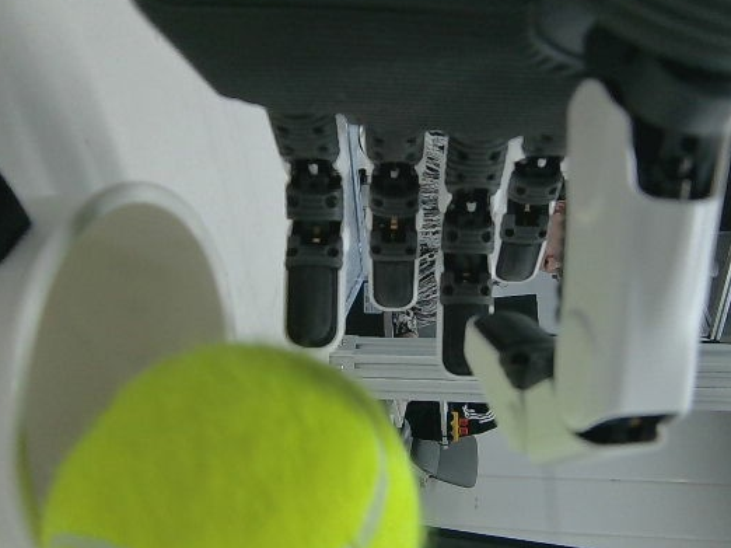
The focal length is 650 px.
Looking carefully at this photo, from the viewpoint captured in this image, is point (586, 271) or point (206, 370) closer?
point (586, 271)

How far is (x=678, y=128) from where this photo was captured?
6.9 centimetres

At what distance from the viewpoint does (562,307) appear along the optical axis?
84 mm

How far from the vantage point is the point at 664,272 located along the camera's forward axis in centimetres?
7.4

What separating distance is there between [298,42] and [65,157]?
211mm

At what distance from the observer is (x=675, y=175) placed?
0.071m

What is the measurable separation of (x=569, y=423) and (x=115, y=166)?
0.858ft

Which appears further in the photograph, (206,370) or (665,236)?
(206,370)

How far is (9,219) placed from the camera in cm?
12.2

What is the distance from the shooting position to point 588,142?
0.076 meters

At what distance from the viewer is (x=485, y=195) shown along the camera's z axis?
19.6cm

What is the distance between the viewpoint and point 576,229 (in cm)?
7.9

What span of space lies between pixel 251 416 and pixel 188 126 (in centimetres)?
28.4

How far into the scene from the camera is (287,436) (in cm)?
11.0

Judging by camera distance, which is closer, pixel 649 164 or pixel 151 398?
pixel 649 164

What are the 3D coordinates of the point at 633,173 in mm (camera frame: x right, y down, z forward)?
(30, -11, 71)

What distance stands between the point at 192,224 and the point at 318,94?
10.2 centimetres

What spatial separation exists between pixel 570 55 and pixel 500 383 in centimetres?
5.2

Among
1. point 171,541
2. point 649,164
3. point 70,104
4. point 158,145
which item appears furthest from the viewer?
point 158,145

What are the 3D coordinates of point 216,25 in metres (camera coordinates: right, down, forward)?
(-0.019, -0.031, 0.083)

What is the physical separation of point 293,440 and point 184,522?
0.82 inches

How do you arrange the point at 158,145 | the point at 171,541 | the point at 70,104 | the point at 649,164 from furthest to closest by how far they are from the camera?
1. the point at 158,145
2. the point at 70,104
3. the point at 171,541
4. the point at 649,164

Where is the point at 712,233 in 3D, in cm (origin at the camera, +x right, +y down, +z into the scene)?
(4.0, -0.5, 7.4)
